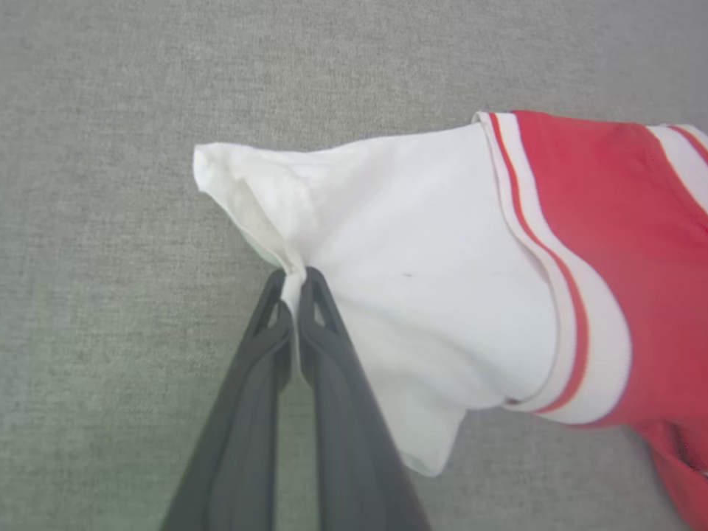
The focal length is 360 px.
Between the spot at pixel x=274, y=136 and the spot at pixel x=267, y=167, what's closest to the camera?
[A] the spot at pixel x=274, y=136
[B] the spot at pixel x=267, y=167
B
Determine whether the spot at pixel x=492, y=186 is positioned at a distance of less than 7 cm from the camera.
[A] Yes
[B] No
B
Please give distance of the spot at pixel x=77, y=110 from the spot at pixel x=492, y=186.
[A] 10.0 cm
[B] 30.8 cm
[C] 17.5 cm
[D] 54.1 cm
C
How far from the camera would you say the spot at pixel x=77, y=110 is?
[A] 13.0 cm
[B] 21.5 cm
A
